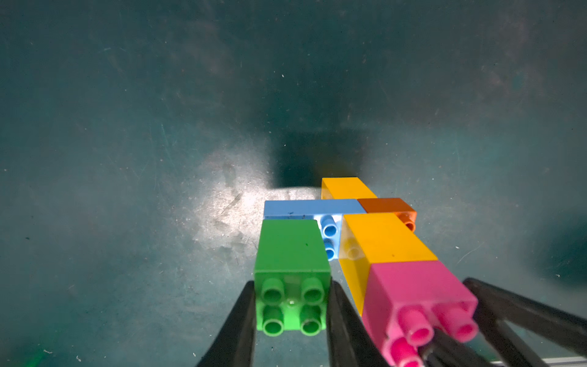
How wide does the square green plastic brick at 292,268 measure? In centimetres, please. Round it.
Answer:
About 3 centimetres.
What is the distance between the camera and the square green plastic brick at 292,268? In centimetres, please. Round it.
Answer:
About 8 centimetres.
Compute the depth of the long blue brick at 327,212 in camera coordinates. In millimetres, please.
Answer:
About 123 millimetres.
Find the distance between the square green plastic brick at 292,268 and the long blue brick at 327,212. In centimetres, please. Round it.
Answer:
About 5 centimetres.
